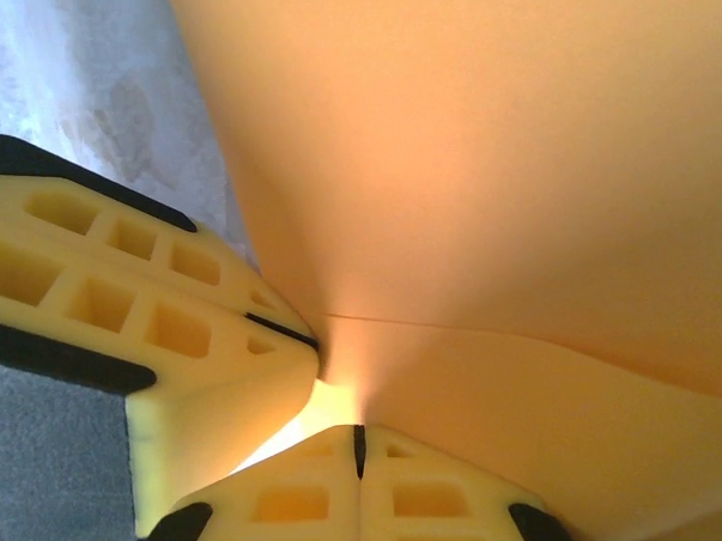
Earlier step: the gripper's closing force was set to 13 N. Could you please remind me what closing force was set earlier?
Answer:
13 N
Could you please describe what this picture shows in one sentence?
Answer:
Yellow gripper fingers with black pads are close to a large, smooth orange sheet-like surface, with a greyish-blue background on the left.
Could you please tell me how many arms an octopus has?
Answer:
An octopus has eight arms.
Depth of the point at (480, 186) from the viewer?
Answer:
Roughly 59 mm from the viewpoint.
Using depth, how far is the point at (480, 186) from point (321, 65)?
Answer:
That's roughly 31 mm.
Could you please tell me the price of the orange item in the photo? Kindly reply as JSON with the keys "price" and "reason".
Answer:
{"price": null, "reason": "The price can't be told from the photo."}
